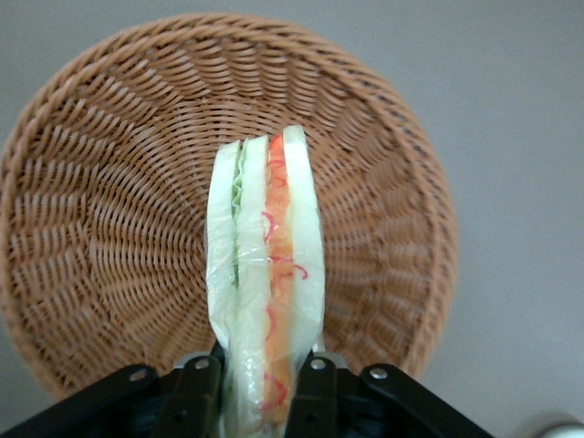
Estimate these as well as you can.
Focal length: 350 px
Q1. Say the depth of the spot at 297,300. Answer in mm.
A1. ~128 mm

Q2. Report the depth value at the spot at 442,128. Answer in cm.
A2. ~26.2 cm

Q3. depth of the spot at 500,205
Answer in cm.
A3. ~26.9 cm

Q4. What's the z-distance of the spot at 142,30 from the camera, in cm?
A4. ~20.0 cm

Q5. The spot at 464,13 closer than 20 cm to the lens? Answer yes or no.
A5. no

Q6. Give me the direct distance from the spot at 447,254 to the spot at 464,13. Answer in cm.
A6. ~17.5 cm

